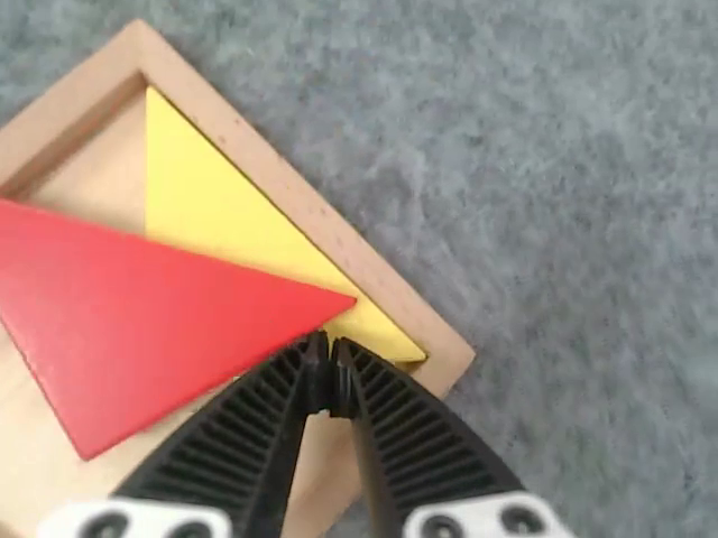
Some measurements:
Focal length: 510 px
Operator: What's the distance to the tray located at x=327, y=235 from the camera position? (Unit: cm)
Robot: about 14.6 cm
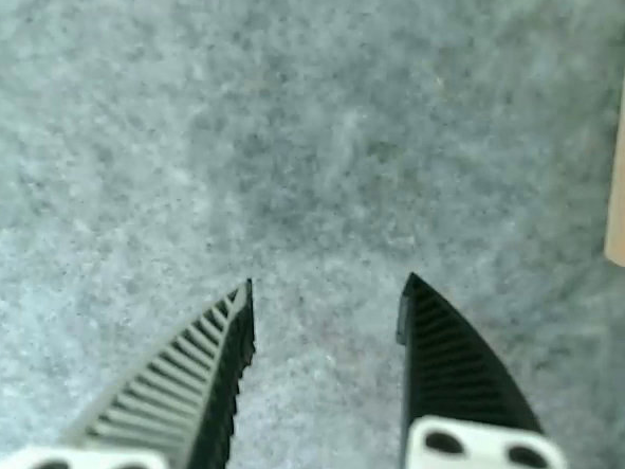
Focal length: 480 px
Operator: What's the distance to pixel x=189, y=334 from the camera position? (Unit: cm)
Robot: about 10.0 cm
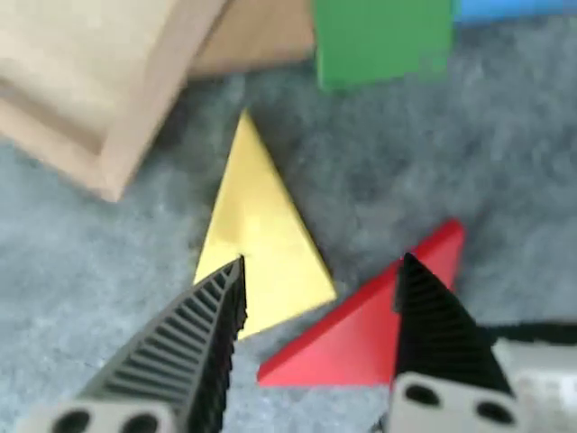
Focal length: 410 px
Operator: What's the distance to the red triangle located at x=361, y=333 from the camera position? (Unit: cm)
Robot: about 14.6 cm
